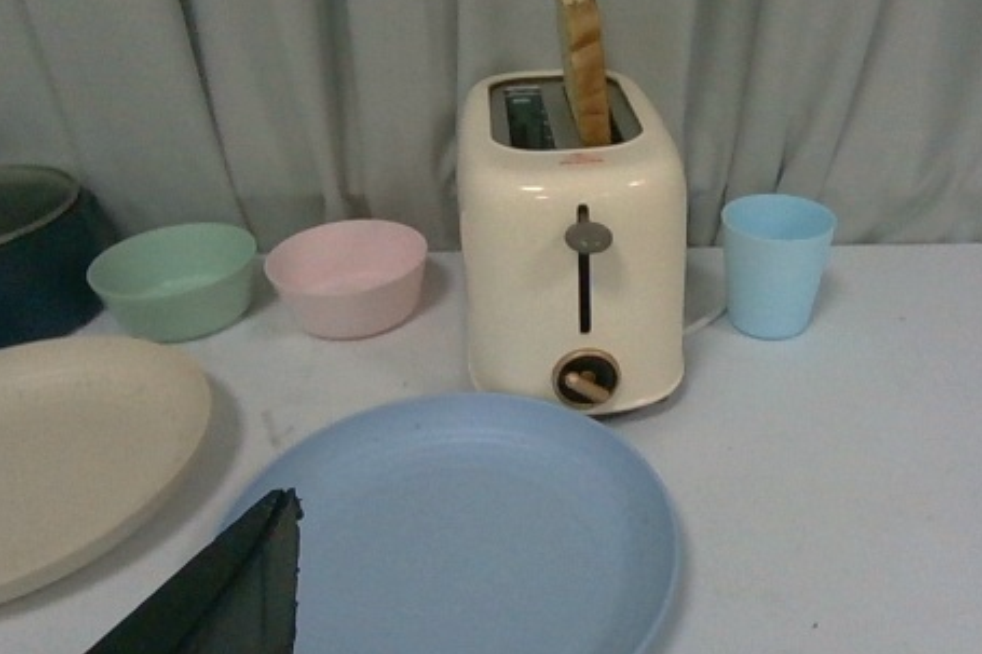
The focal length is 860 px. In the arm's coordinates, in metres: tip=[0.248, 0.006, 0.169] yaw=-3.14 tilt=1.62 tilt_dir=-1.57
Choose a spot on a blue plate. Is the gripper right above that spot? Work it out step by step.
Blue plate: pixel (458, 560)
Where the gripper would land: below the image
Error right in the image ≈ -0.060 m
Error up in the image ≈ 0.241 m
Image right, in the arm's axes = (cos(yaw), sin(yaw)) = (cos(-3.14), sin(-3.14)) = (-1.000, -0.002)
Image up, in the arm's axes = (-sin(yaw), cos(yaw)) = (0.002, -1.000)
Move = error right · image right + error up · image up = -0.060 · (-1.000, -0.002) + 0.241 · (0.002, -1.000) = (0.060, -0.241) m
Target = tip + move = (0.248, 0.006) + (0.060, -0.241) = (0.308, -0.235) m
Distance to move = √(0.060² + (-0.241)²) = 0.248 m
Lined up (within 0.02 m)? 0.248 ≥ 0.02, so no
